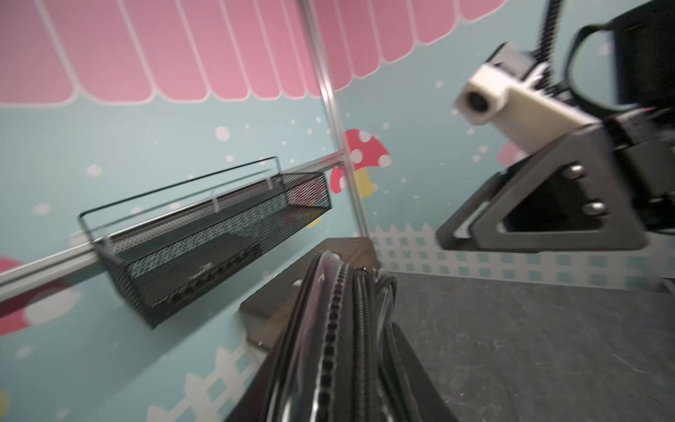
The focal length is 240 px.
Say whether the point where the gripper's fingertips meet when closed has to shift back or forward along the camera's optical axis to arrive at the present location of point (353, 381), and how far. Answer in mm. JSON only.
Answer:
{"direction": "back", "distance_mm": 42}

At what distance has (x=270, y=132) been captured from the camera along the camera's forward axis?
649mm

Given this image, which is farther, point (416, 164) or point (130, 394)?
point (416, 164)

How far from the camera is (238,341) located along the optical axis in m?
0.520

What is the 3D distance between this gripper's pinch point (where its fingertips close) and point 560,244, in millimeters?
133

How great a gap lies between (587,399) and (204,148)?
79.7 centimetres

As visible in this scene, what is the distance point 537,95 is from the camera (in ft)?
0.523

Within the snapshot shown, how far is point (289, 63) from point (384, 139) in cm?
36.9

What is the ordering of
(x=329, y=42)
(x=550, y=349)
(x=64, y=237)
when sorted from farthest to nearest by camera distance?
(x=329, y=42), (x=550, y=349), (x=64, y=237)

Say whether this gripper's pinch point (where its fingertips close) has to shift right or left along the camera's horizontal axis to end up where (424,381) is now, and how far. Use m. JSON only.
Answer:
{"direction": "right", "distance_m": 0.022}

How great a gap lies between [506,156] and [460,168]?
0.111m

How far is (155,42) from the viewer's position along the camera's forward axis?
45.8 cm

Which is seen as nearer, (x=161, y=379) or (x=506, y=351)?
(x=161, y=379)

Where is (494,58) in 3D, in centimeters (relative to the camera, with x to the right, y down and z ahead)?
(11.1, -9.8, 17.0)

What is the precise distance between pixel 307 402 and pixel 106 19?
628mm

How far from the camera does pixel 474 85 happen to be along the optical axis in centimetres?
18.0

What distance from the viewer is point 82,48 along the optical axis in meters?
0.378

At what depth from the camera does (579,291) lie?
54.9 cm

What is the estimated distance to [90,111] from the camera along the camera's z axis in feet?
1.237

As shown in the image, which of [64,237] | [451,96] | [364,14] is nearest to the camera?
[64,237]

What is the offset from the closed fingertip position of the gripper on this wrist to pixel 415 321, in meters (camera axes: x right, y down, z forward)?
(0.192, 0.231, 0.515)

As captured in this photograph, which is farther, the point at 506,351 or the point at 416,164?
the point at 416,164

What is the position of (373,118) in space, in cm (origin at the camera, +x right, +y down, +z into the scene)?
(10.9, -26.2, 76.8)

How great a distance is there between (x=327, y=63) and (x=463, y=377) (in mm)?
879

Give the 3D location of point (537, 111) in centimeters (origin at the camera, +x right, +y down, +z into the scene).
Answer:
(13.3, -5.9, 15.9)

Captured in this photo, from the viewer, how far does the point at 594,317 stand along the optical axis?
1.581ft

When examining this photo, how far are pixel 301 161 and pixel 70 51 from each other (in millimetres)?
481
